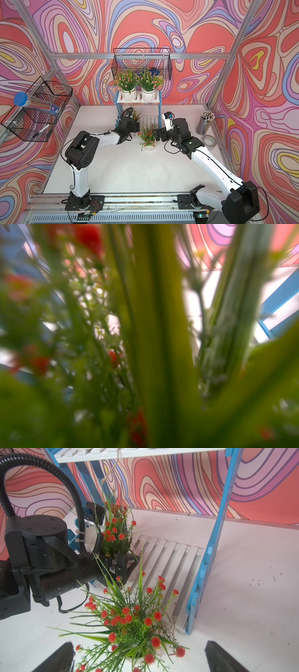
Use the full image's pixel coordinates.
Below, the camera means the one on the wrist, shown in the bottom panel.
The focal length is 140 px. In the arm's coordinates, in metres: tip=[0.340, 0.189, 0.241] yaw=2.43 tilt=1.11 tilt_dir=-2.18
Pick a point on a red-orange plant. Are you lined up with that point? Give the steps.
Red-orange plant: pixel (115, 533)
Going straight down, the gripper lands at: (154, 659)
Error right in the image ≈ -0.074 m
Error up in the image ≈ 0.214 m
Image right, in the arm's axes = (cos(yaw), sin(yaw)) = (cos(2.43), sin(2.43)) = (-0.757, 0.653)
Image up, in the arm's axes = (-sin(yaw), cos(yaw)) = (-0.653, -0.757)
Move = error right × image right + error up × image up = -0.074 × (-0.757, 0.653) + 0.214 × (-0.653, -0.757) = (-0.084, -0.210) m
New position = tip + move = (0.340, 0.189) + (-0.084, -0.210) = (0.256, -0.021) m
Distance to move = √((-0.084)² + (-0.210)²) = 0.226 m
Lined up (within 0.02 m)? 0.226 ≥ 0.02, so no
